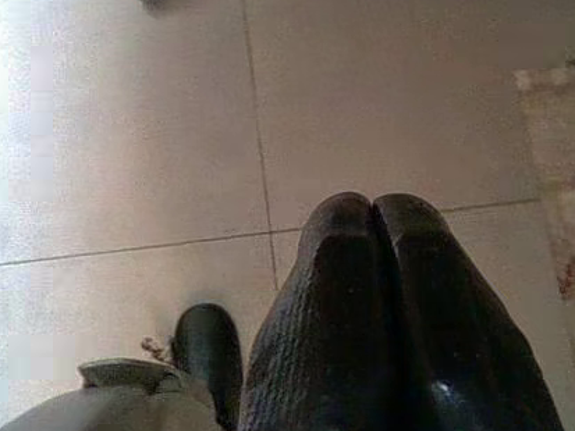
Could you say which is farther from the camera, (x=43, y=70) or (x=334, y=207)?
(x=43, y=70)

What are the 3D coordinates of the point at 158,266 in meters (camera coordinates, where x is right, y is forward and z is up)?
(-0.152, 0.682, -0.059)

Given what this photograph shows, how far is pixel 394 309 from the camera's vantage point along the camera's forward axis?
68mm

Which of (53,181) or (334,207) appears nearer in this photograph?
(334,207)

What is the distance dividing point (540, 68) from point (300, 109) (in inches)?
12.50

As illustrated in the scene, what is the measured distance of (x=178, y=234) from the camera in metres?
0.684

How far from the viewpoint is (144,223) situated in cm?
68.6

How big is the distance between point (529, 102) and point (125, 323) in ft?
1.860

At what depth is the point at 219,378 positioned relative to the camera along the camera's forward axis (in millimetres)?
647

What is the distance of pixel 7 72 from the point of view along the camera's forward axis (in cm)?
70.3

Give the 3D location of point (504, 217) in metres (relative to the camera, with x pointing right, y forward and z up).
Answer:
(0.271, 0.690, -0.002)

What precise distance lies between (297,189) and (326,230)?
1.991ft

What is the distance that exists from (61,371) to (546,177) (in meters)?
0.629

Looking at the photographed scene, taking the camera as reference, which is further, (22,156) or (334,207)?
(22,156)

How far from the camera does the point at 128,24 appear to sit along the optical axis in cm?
70.0

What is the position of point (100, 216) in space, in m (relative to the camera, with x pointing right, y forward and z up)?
(-0.222, 0.688, 0.001)

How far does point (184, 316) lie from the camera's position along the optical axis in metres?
0.673

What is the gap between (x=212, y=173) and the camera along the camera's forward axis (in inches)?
27.08

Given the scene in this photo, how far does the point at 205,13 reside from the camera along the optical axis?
2.292 ft

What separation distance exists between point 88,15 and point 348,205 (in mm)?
711

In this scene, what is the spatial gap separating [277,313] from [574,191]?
720mm
